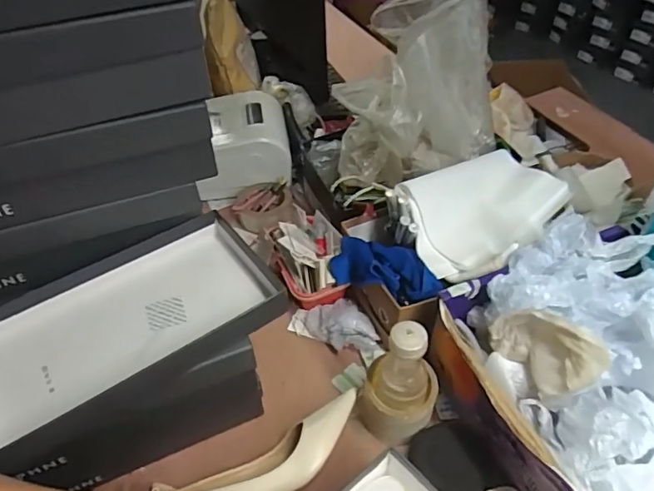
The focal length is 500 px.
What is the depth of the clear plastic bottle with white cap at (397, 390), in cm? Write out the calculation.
Opposite edges: (423, 326), (382, 441)
Actual size ≈ 14.5 cm
Apparent size = √((423 − 382)² + (441 − 326)²) = 122 px
Distance = focal length × actual size / apparent size = 500 × 14.5 / 122 = 59.4 cm
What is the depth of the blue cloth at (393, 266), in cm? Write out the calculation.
Opposite edges: (337, 254), (443, 288)
Actual size ≈ 15.6 cm
Apparent size = √((443 − 337)² + (288 − 254)²) = 111 px
Distance = focal length × actual size / apparent size = 500 × 15.6 / 111 = 70.3 cm
